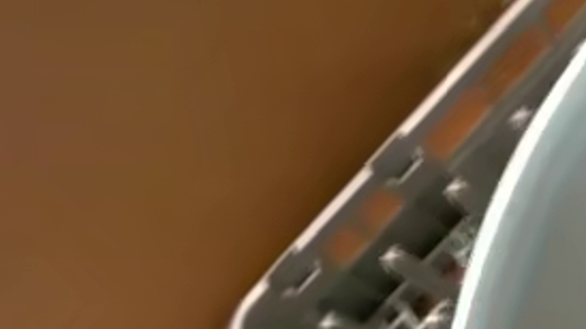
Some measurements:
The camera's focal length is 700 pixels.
Please tell me the depth of the spot at pixel (264,178) as seen from the camera.
[A] 1270 mm
[B] 590 mm
[C] 274 mm
Answer: [B]
how far away is the spot at pixel (240,208) from the camera in this shot
[A] 981 mm
[B] 595 mm
Answer: [B]
The spot at pixel (336,276) is less than 1100 mm from camera, true?
[A] Yes
[B] No
Answer: [A]
Tell me the distance from the camera to the spot at pixel (35,259).
[A] 1105 mm
[B] 565 mm
Answer: [B]
Using depth, how far is the spot at pixel (60,280) from the spot at pixel (264,178)?
[A] 316 mm
[B] 168 mm
[C] 47 mm
[D] 89 mm
Answer: [B]
i need the depth for the spot at pixel (60,280)
[A] 350 mm
[B] 579 mm
Answer: [B]
